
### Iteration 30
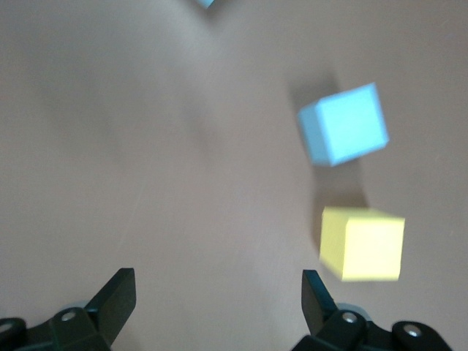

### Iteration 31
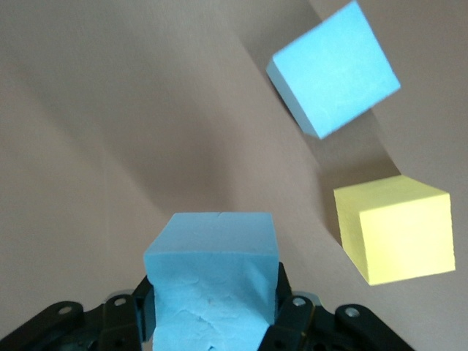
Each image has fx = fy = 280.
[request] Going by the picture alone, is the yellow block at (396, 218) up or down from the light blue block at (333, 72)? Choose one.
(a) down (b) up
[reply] (a)
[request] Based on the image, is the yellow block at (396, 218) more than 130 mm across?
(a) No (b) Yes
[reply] (a)
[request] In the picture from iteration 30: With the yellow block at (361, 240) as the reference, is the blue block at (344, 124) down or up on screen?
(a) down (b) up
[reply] (b)
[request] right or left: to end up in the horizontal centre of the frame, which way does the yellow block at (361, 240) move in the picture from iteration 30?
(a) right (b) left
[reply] (b)
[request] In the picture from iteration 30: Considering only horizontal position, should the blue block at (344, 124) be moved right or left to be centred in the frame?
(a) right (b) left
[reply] (b)
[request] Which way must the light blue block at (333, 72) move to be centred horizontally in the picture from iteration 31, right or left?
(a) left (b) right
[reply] (a)
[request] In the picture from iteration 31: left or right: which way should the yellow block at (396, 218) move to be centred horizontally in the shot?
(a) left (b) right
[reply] (a)
